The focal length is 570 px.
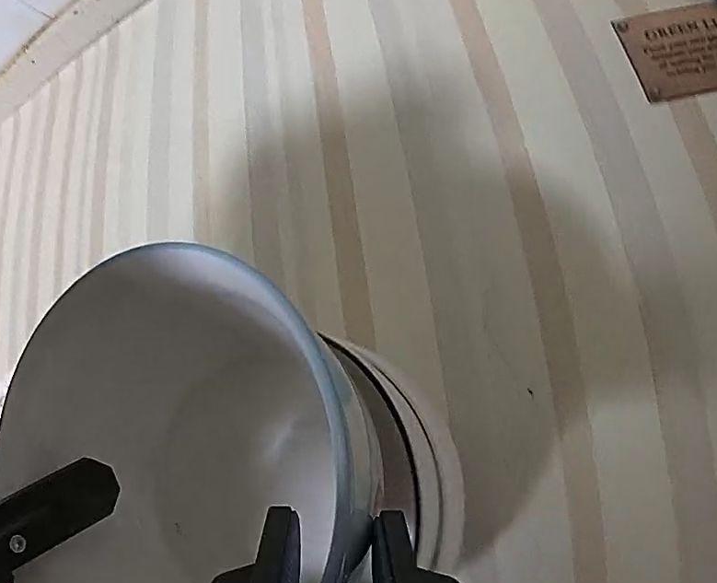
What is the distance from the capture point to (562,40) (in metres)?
0.230

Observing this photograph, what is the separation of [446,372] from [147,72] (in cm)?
30.4

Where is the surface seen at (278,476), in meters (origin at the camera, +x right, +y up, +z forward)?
(-0.026, -0.060, 0.177)

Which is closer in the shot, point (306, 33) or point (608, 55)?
point (608, 55)

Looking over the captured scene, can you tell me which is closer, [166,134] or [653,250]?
[653,250]

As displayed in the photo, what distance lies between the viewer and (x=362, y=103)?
0.271 metres

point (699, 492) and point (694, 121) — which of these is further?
point (694, 121)

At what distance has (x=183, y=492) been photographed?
0.181m

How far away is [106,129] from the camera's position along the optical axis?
14.80 inches

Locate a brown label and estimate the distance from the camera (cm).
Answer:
(700, 55), 19.9 cm

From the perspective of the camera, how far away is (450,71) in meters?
0.253

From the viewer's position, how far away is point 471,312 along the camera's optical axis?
222 mm

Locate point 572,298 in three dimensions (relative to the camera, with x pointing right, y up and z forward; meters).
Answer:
(0.081, -0.001, 0.205)

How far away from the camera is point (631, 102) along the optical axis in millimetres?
210

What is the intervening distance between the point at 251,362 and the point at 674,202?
0.550ft

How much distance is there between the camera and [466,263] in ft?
0.747

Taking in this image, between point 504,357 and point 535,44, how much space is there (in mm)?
144

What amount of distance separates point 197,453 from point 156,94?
270 mm
